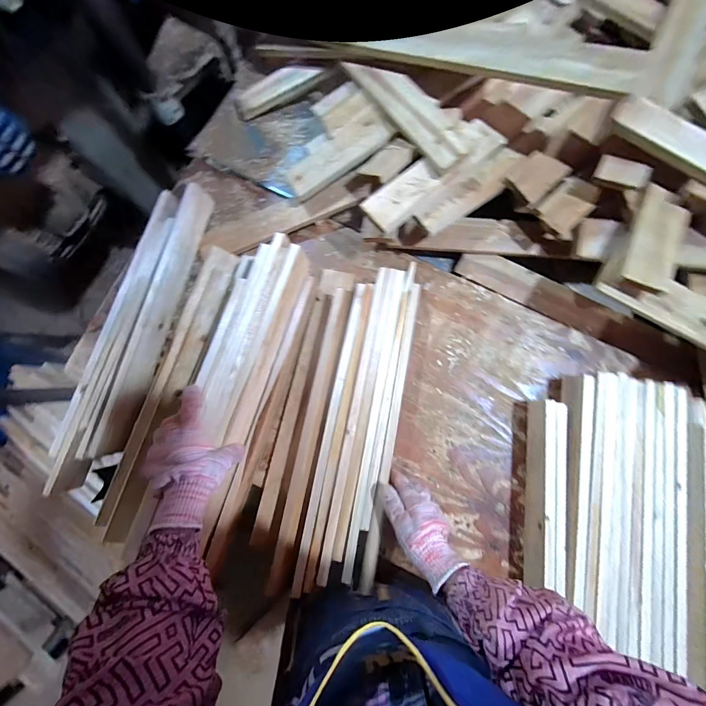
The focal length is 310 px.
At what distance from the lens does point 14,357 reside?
90.3 centimetres

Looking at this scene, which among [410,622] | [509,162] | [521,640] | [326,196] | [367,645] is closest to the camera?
[367,645]

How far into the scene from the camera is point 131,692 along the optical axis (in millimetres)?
258

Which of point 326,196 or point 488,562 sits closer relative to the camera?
point 488,562

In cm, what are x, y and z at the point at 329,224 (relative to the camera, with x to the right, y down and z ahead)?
(-4.6, -25.6, 62.2)

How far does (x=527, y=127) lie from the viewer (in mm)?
548

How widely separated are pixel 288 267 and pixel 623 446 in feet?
1.90

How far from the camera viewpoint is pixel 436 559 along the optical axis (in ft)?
1.32

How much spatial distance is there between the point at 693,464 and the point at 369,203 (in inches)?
24.94

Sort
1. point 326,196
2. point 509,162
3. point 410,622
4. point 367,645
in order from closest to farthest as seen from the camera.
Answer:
point 367,645, point 410,622, point 509,162, point 326,196

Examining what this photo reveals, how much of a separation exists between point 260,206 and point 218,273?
0.554ft

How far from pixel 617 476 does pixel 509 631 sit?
11.81 inches

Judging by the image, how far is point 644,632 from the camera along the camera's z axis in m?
0.45

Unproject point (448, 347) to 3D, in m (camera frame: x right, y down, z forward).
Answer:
(0.175, -0.009, 0.575)

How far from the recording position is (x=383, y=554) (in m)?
0.52

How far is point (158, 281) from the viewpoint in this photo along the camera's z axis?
55.7cm

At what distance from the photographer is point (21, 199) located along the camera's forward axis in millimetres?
739

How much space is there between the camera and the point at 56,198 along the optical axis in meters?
0.77

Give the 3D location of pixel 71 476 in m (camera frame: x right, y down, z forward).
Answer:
(-0.476, 0.210, 0.529)

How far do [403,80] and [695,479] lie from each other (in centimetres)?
78.6

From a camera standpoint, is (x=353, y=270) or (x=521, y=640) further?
(x=353, y=270)

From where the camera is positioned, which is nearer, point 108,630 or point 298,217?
point 108,630

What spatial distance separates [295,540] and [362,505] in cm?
11.8
